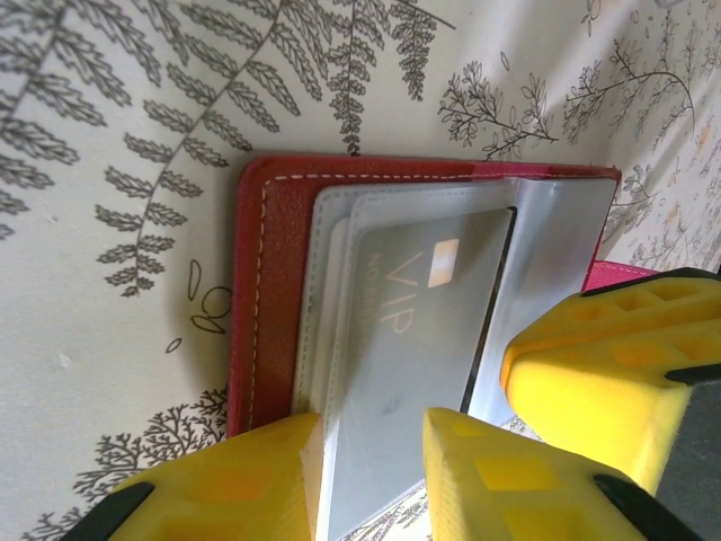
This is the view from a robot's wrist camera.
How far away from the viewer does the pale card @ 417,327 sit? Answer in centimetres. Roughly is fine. 11 centimetres.
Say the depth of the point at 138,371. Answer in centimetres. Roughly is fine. 7 centimetres.
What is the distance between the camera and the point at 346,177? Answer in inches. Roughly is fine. 3 inches.
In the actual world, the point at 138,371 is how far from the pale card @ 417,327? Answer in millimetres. 63 millimetres.
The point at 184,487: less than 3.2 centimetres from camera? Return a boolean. False
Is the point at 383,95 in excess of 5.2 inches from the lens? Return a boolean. False
